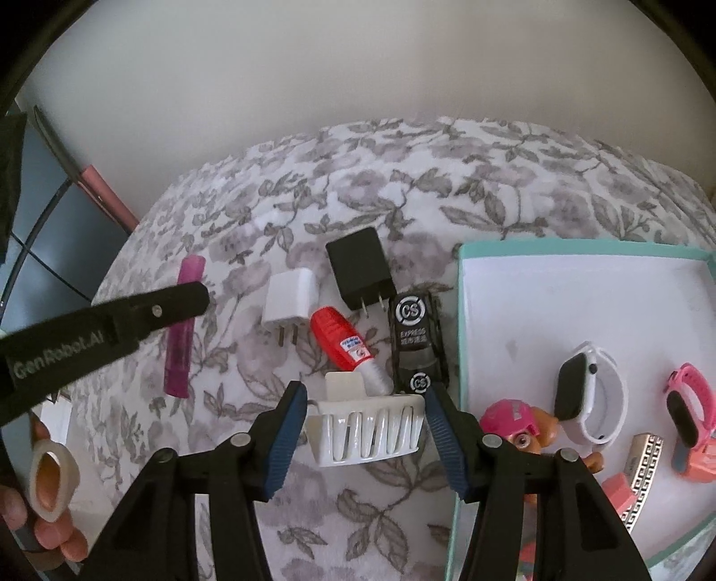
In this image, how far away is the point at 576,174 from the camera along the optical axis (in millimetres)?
202

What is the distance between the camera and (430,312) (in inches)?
6.34

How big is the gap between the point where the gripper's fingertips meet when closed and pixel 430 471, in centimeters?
6.7

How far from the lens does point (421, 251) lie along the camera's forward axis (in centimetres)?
21.2

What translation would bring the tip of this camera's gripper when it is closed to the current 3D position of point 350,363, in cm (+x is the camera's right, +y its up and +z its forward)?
(-0.9, 0.7, 3.6)

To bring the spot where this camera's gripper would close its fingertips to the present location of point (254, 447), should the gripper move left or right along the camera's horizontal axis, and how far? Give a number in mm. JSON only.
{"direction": "left", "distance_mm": 34}

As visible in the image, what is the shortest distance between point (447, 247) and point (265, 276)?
16.9 centimetres

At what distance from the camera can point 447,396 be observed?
3.96 inches

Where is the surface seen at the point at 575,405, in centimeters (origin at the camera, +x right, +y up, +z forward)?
(10.7, -4.5, 10.2)

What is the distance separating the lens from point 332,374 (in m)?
0.14

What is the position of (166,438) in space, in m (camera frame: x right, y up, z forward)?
(-0.193, -0.121, 0.200)

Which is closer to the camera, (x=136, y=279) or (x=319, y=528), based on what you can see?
(x=319, y=528)

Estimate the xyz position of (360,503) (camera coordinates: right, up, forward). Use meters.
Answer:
(-0.002, -0.115, 0.139)

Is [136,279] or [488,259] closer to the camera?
[488,259]

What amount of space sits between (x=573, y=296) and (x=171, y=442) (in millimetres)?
361

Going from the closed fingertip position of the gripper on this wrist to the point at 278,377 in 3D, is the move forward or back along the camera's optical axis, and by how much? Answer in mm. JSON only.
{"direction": "forward", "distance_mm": 68}

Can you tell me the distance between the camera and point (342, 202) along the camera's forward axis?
0.27 metres

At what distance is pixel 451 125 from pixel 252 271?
320 millimetres

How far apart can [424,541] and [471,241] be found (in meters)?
0.21

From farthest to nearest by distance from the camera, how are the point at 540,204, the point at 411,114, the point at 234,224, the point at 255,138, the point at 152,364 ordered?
1. the point at 255,138
2. the point at 411,114
3. the point at 234,224
4. the point at 152,364
5. the point at 540,204

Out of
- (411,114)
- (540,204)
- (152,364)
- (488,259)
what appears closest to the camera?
(488,259)

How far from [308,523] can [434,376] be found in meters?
0.13

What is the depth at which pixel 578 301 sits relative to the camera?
150 millimetres

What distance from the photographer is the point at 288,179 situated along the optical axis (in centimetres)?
33.9

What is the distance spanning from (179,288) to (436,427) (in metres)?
0.13

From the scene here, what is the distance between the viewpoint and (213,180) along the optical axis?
45.7 cm

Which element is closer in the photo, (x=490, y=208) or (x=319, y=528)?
(x=319, y=528)
